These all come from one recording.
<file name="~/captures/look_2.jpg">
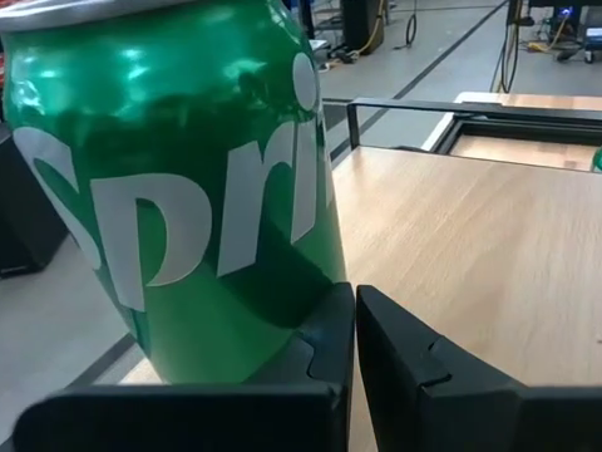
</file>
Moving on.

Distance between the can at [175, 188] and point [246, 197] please It's about 0.5 inches.
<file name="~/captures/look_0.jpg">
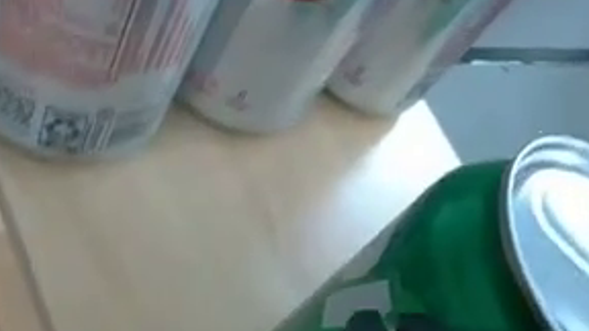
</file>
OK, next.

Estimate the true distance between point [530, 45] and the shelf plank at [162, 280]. It's about 97.3 inches.
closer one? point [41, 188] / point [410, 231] point [410, 231]
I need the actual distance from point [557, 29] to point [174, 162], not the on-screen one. 105.3 inches
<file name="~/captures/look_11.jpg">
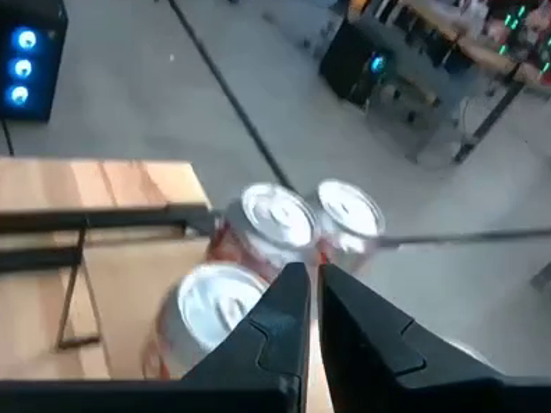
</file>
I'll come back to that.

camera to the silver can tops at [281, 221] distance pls Somewhere near 11.3 inches.
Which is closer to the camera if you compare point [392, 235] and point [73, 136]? Point [73, 136] is closer to the camera.
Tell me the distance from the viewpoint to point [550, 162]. Close to 171.7 inches.
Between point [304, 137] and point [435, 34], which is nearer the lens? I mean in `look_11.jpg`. Point [304, 137] is closer.
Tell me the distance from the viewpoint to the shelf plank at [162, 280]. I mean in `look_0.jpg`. Close to 8.2 inches.
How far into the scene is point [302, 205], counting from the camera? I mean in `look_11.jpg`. It's about 12.1 inches away.
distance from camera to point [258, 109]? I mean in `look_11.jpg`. It's about 108.1 inches away.
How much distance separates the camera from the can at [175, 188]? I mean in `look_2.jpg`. Maybe 3.1 inches.
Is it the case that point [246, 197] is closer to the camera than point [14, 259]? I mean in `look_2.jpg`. Yep.
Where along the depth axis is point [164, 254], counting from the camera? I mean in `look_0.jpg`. I'd estimate 8.4 inches.
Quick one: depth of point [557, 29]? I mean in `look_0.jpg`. The depth is 103.1 inches.
